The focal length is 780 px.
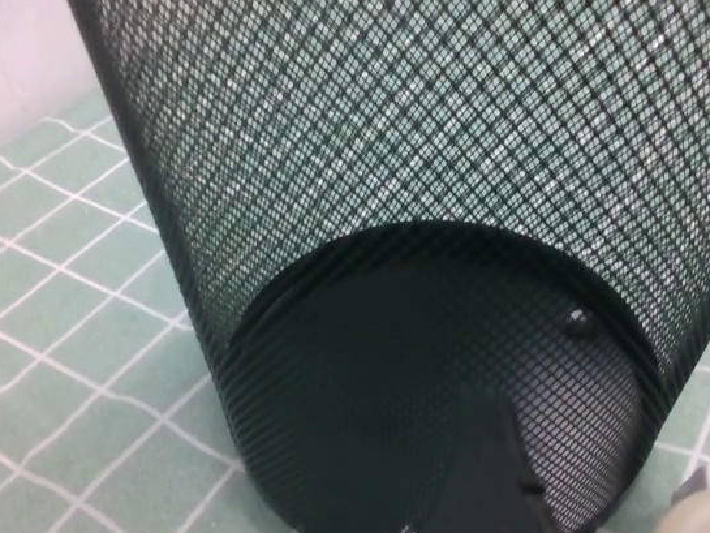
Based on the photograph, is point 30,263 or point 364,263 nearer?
point 364,263

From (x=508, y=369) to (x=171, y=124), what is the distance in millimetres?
105

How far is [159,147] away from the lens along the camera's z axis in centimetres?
19.1

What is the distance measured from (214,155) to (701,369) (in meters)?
0.251

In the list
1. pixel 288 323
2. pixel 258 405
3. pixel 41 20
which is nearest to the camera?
pixel 288 323

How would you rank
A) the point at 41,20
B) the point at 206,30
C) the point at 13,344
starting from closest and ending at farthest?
1. the point at 206,30
2. the point at 13,344
3. the point at 41,20

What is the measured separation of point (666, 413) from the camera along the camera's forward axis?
10.26 inches

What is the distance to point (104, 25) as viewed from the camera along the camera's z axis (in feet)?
0.558

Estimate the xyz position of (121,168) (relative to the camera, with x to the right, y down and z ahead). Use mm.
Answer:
(-140, -59, 478)

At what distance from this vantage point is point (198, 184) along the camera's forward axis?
19.3 cm

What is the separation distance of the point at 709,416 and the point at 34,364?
0.990ft

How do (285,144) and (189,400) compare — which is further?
(189,400)

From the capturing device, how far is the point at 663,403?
0.817 ft

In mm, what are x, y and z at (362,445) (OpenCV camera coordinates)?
(2, 55, 239)

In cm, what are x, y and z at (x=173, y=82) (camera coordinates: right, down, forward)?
(-3.9, -4.0, 17.4)

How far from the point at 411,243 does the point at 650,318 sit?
0.074m

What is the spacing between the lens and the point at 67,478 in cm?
32.7

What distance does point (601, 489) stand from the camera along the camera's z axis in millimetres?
266

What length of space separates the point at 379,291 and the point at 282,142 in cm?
4.5

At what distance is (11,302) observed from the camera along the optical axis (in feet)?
1.327

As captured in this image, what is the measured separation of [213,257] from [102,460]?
0.163 meters

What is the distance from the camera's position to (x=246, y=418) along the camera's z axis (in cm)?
26.4

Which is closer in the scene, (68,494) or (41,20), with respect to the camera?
(68,494)
